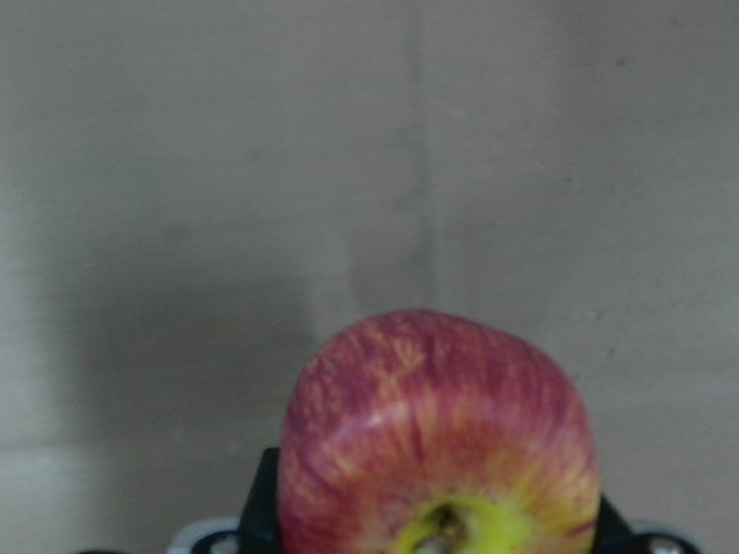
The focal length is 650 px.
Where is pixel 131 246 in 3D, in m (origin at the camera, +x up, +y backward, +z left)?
(0.009, -0.189, 0.070)

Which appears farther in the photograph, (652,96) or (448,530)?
(652,96)

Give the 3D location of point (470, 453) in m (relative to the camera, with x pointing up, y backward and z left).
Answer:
(-0.030, -0.112, -0.017)

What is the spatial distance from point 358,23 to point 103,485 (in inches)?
6.28

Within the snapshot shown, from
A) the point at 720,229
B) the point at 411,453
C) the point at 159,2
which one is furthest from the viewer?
the point at 720,229

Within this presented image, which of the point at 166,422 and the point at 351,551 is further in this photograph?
the point at 166,422

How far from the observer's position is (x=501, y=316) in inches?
7.84

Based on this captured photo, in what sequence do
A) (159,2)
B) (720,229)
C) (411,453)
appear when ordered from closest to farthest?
(411,453) < (159,2) < (720,229)

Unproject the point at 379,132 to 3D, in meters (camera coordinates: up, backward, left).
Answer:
(0.042, -0.187, -0.003)

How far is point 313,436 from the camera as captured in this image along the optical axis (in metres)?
0.119

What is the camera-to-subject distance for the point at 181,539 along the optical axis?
116mm

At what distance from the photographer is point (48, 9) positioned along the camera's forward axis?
0.176m

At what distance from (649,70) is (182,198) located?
0.461 feet

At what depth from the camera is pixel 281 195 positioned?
0.189m

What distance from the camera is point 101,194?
0.609 ft

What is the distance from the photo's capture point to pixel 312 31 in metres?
0.181

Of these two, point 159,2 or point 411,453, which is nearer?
point 411,453

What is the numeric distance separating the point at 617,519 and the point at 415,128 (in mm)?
115

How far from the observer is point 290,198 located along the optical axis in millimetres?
189

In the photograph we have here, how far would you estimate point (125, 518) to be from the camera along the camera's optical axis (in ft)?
0.667

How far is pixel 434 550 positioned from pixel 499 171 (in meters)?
0.112

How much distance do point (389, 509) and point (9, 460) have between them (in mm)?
144

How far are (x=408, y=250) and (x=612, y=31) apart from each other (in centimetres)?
8.5
